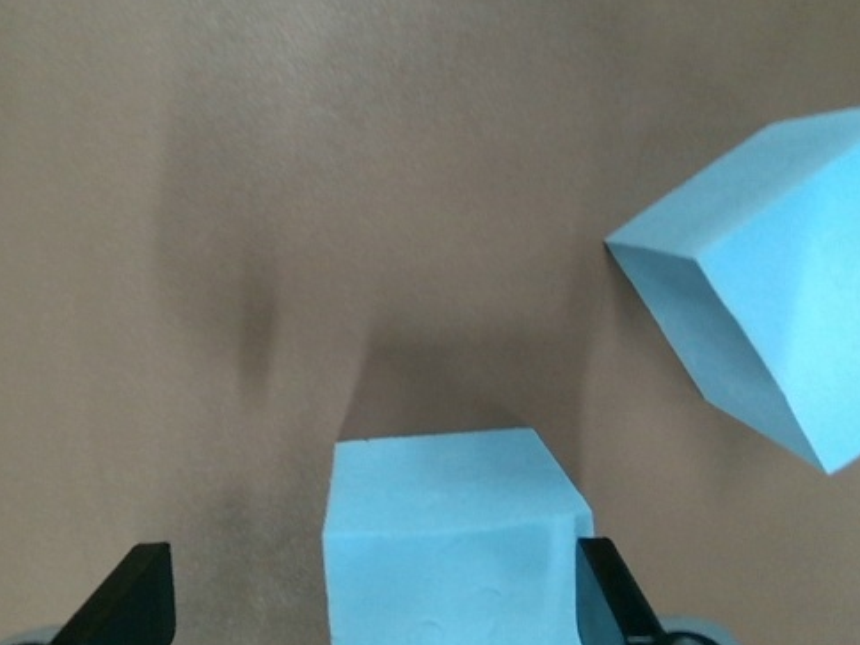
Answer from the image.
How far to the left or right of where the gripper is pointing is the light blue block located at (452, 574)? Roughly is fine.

Right 2 cm

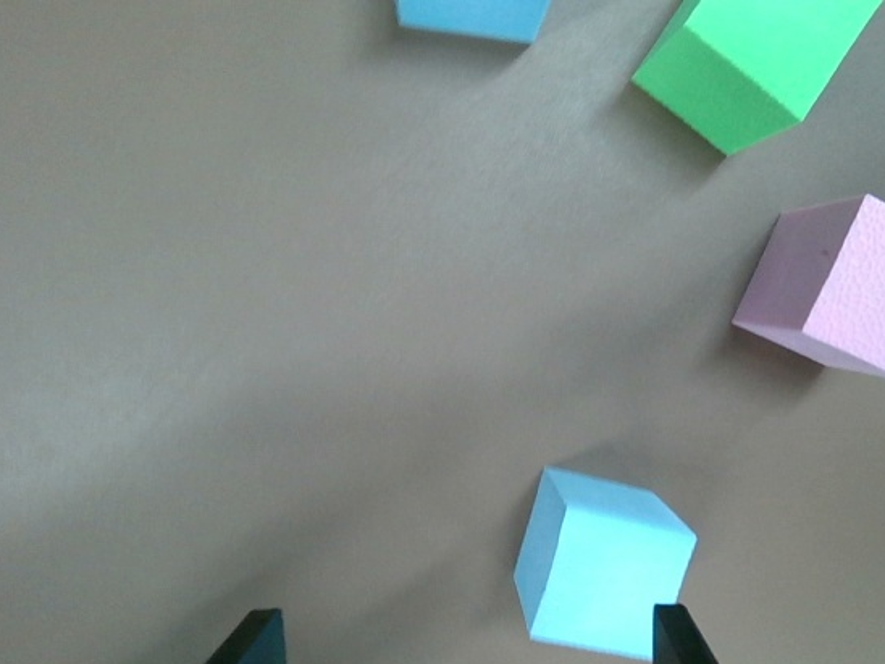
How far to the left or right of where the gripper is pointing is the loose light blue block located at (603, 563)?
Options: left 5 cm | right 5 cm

right 5 cm

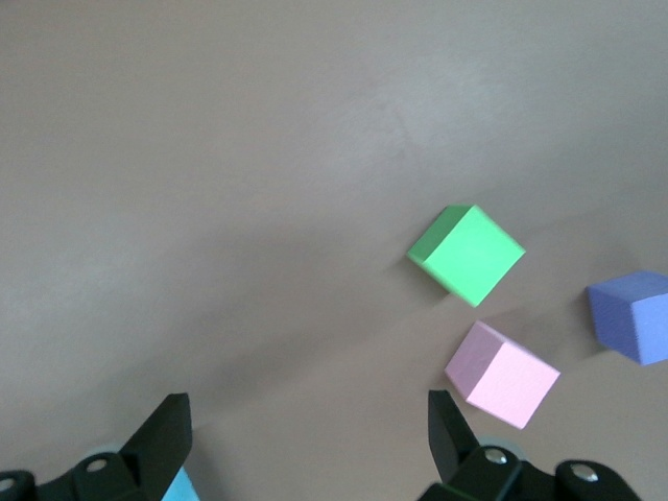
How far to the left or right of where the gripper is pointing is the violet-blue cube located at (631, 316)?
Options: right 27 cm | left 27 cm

right 27 cm

